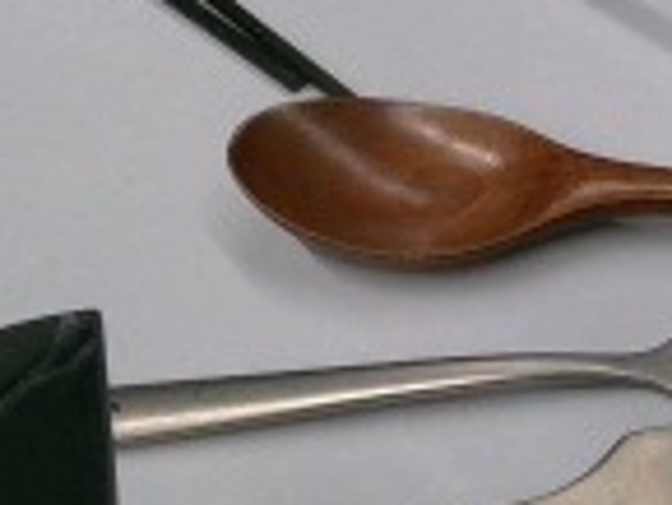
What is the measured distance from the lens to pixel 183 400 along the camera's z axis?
0.183m

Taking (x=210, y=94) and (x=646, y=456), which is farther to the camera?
(x=210, y=94)

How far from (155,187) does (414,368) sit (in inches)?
3.16

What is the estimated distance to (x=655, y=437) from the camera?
0.157 meters

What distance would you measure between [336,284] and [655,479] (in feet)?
0.238

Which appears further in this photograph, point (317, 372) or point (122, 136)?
point (122, 136)

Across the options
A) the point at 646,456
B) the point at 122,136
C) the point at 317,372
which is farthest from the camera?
the point at 122,136

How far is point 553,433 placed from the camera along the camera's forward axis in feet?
0.535

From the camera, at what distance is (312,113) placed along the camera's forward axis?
20.6cm

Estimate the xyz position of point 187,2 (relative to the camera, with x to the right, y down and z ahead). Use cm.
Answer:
(-3.8, -6.6, 27.4)

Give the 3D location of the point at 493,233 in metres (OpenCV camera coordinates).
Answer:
(0.030, -0.003, 0.186)

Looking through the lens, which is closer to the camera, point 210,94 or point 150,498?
point 150,498

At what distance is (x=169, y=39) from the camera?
0.266 metres

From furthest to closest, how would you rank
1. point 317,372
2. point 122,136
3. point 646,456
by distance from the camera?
point 122,136 → point 317,372 → point 646,456

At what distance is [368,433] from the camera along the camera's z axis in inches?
6.77

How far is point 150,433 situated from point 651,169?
0.102 metres

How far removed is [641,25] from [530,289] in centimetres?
8.3

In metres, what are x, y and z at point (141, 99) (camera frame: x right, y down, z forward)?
(-0.045, -0.036, 0.251)

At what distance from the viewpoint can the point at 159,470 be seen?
17.6 centimetres

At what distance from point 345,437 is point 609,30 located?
0.394 feet

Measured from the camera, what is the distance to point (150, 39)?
0.880 ft

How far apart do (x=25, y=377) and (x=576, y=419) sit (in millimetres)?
107

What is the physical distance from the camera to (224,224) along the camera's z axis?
0.705ft
